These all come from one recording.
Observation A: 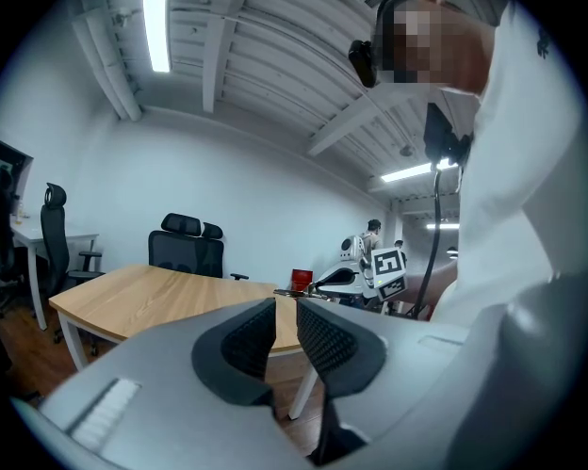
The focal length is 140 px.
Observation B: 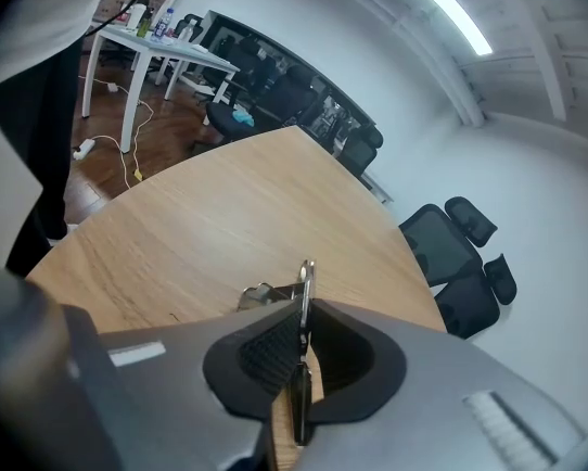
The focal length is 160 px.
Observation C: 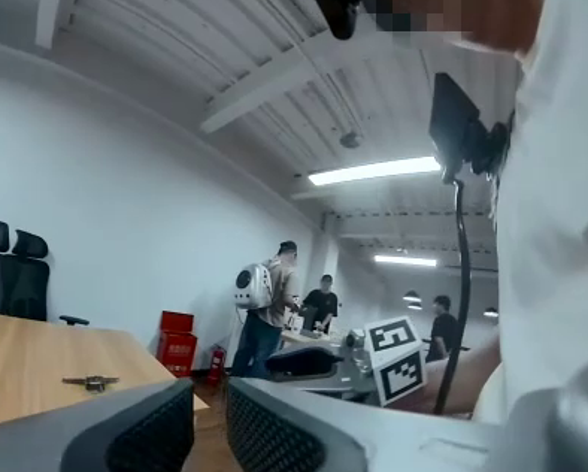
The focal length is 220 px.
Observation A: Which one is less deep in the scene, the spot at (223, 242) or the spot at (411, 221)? the spot at (223, 242)
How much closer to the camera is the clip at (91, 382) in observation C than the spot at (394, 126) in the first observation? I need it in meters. 0.77 meters
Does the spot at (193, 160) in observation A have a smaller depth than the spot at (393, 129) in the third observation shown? yes
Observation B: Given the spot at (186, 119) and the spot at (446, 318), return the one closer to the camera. the spot at (446, 318)
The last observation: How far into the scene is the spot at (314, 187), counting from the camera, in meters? approximately 2.71 meters
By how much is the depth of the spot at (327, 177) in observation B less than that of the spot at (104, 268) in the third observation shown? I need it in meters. 0.73 meters
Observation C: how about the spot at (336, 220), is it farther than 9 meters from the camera no
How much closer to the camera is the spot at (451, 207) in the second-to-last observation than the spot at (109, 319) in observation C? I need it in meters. 0.55 meters
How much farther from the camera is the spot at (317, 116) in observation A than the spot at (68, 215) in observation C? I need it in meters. 0.38 meters
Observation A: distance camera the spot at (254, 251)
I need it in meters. approximately 1.65 meters
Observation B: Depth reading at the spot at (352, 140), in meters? approximately 1.16 meters
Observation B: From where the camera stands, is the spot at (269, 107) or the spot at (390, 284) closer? the spot at (390, 284)
